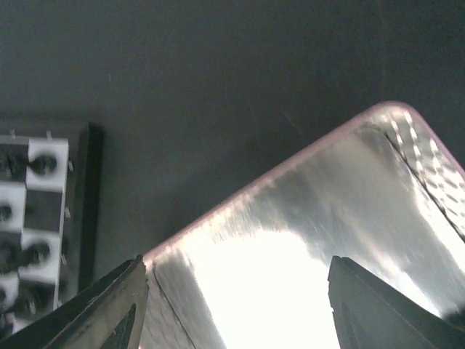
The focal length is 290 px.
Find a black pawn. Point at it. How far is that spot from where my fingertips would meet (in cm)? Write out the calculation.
Where the fingertips would meet: at (237, 274), depth: about 9.6 cm
Black pawn: at (42, 165), depth: about 18.8 cm
Forward = object depth - fingertip depth = 18.8 - 9.6 = 9.2 cm
Right of the fingertips: about -12.8 cm
Down from the fingertips: about -4.0 cm
Straight-line distance = sqrt(forward^2 + right^2 + down^2) = sqrt(9.2^2 + (-12.8)^2 + (-4.0)^2) = 16.3 cm
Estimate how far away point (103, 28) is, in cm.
20.6
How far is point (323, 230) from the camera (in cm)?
17.0
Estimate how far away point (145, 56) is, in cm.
19.9
